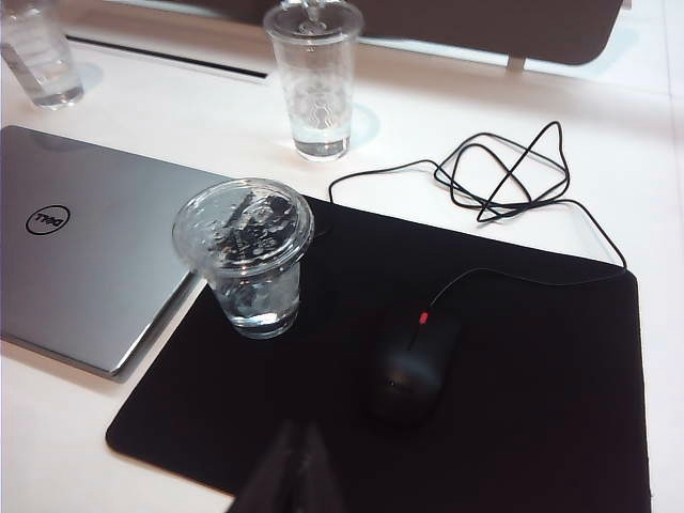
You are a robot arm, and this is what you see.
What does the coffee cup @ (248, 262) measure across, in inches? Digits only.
3.5
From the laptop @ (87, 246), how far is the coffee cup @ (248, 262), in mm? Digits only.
220
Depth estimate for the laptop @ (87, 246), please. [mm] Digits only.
450
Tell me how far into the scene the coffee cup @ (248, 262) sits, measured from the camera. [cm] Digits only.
31.7
